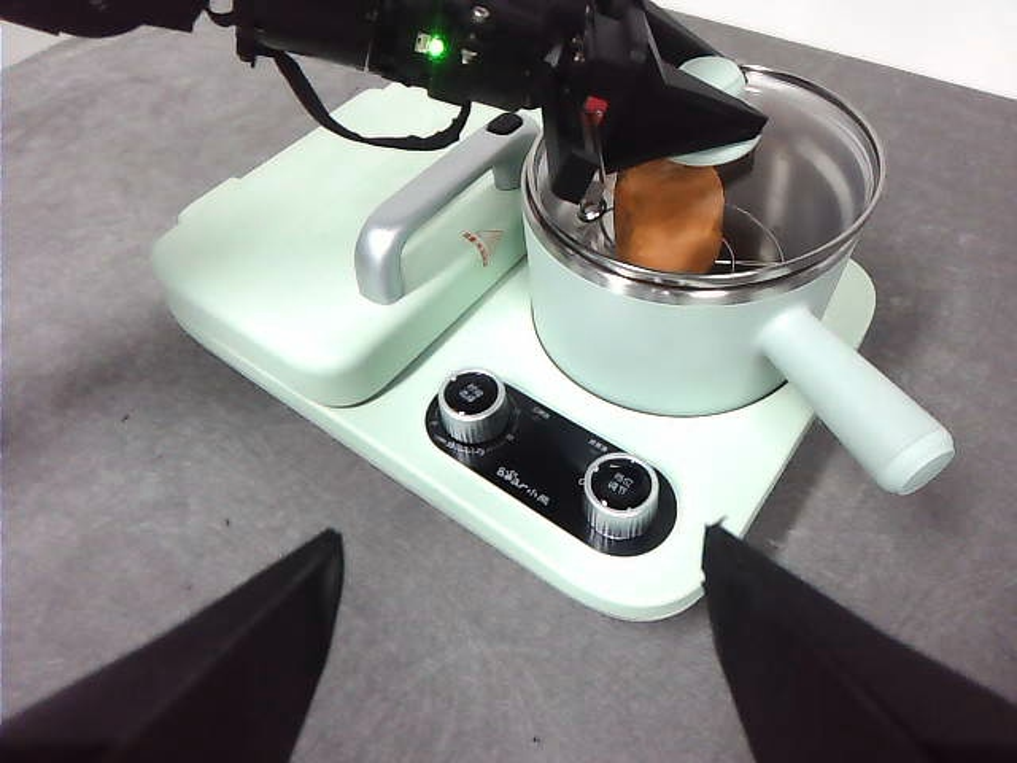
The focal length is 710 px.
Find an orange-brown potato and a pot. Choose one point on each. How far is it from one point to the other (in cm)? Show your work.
Orange-brown potato: pixel (669, 205), depth ≈ 33.2 cm
Pot: pixel (658, 342), depth ≈ 31.8 cm
Difference across the image ≈ 6.4 cm
Depth difference = 33.2 − 31.8 = 1.4 cm
Straight-line distance = √(difference across the image² + depth difference²) = √(6.4² + 1.4²) = 6.6 cm
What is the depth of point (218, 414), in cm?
44.2
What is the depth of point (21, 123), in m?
0.663
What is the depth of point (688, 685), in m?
0.331
